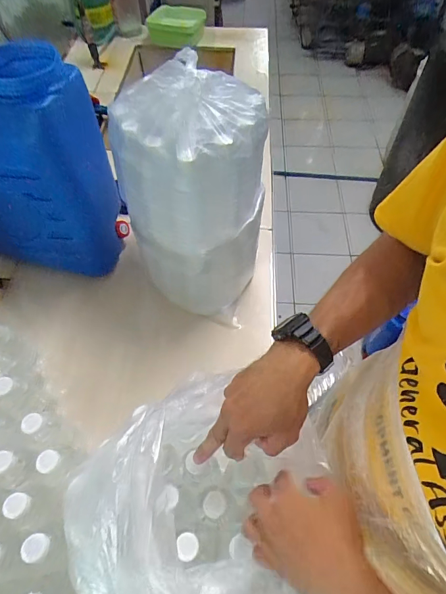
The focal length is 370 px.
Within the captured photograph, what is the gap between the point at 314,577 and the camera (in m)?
0.322

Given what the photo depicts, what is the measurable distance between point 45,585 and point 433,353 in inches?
21.83

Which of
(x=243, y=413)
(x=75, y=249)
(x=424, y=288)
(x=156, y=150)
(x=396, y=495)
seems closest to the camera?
(x=424, y=288)

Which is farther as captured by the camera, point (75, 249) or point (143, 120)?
point (75, 249)

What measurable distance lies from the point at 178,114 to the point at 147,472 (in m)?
0.454

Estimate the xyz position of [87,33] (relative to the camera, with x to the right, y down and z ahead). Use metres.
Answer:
(-0.478, -0.934, 1.299)

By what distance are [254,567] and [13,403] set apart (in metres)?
0.417

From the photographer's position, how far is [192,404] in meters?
0.407

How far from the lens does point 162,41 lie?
1.497 m

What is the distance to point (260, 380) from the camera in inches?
15.32

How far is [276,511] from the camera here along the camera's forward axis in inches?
14.75

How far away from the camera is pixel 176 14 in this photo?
1.352 metres

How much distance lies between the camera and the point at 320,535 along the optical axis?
1.111ft

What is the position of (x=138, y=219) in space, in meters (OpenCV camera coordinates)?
(-0.150, -0.137, 0.650)

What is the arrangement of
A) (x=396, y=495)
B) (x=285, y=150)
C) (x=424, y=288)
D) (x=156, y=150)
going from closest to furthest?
(x=424, y=288) < (x=396, y=495) < (x=156, y=150) < (x=285, y=150)

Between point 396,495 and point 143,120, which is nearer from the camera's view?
point 396,495

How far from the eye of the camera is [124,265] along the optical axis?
3.144ft

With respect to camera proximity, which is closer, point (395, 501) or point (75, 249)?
point (395, 501)

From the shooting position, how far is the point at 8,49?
1.786 feet

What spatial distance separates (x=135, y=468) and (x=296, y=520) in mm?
164

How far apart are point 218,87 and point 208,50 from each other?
1216 mm

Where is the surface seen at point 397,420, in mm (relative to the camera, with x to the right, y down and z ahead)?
(149, 105, 313)

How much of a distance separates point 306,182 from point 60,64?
6.191 ft
